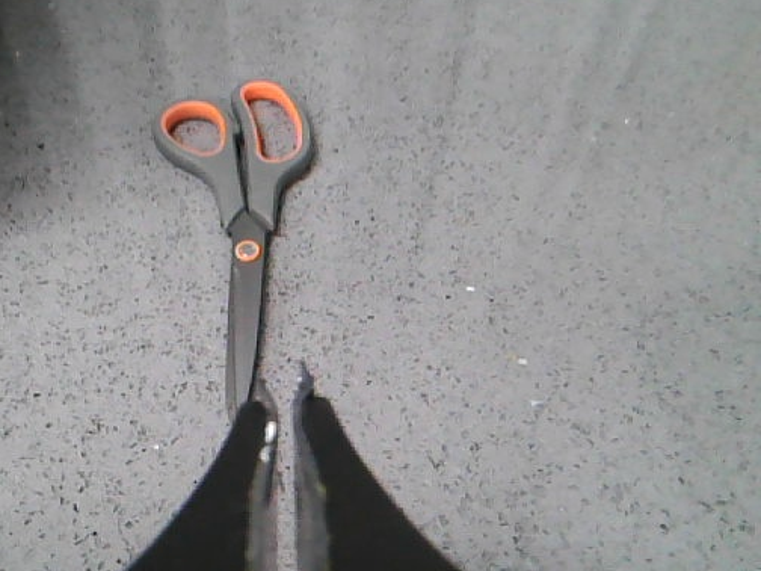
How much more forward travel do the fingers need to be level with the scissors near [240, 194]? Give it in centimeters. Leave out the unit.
22.8
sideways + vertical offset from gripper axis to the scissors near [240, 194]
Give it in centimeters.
1.7 left and 2.3 down
